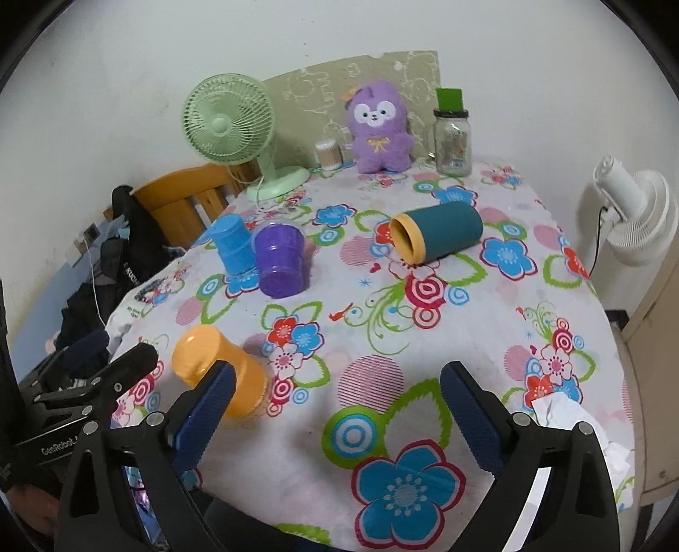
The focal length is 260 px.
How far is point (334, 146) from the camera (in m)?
0.58
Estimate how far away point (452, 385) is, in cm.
9.5
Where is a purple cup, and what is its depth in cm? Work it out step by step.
Location: (279, 242)
Edges: (278, 221), (278, 298)
Size in the image = 298 − 221 = 77 px
Real size ≈ 9.5 cm
Depth = focal length × real size ÷ size in the image = 260 × 9.5 ÷ 77 = 32.1 cm
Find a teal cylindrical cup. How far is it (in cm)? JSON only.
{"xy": [425, 234], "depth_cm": 27.2}
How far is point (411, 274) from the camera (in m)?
0.30
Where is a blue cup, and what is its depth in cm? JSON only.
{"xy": [229, 234], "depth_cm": 33.4}
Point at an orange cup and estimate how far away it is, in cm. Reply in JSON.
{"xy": [203, 345], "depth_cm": 18.6}
